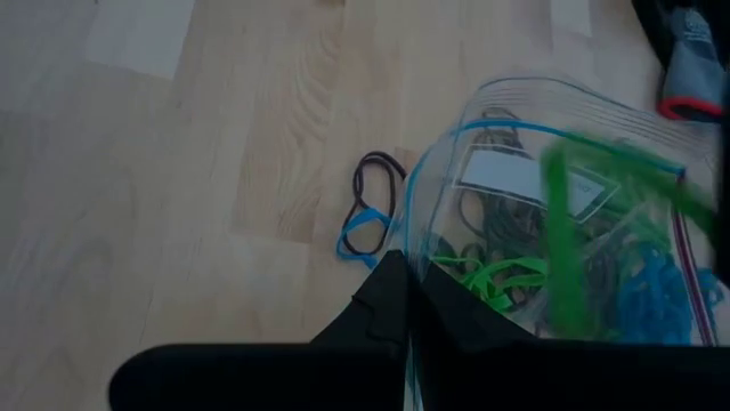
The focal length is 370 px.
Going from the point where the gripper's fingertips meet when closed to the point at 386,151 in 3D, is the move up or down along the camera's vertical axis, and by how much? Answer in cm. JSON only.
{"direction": "up", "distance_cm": 5.3}

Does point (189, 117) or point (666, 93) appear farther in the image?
point (666, 93)

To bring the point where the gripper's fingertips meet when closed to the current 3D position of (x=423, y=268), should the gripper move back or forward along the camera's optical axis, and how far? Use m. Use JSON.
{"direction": "back", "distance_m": 0.018}

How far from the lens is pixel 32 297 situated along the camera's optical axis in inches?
6.10

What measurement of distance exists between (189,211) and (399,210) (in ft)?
0.369

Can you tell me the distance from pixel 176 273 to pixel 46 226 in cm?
5.8

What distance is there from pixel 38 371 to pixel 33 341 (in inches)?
0.48

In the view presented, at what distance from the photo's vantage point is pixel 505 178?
24.5 cm

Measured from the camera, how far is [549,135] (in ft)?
0.882

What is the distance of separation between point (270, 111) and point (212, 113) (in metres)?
0.031

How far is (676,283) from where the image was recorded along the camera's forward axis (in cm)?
24.5

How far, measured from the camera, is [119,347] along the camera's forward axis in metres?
0.160

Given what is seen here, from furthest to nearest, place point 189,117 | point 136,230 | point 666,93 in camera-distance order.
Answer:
point 666,93 → point 189,117 → point 136,230

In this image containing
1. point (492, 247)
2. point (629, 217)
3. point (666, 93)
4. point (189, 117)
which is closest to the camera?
point (189, 117)

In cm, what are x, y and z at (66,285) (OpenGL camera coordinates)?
(-13.2, -3.4, -15.9)

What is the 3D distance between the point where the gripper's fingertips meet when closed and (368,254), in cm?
9.8

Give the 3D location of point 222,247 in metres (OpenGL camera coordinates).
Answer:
(-0.072, -0.019, -0.183)

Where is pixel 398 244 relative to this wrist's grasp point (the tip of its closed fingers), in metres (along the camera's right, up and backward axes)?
(0.006, -0.002, -0.102)

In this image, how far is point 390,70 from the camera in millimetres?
241

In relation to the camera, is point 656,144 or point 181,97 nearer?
point 181,97

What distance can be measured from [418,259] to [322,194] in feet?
0.384

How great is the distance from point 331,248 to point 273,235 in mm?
31

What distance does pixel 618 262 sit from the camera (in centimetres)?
24.3

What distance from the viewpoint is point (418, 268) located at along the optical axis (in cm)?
9.1

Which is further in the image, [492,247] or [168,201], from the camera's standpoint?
[492,247]

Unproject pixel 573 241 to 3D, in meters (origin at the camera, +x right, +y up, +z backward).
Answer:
(0.135, -0.022, -0.243)

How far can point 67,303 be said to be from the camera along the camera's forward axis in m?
0.158
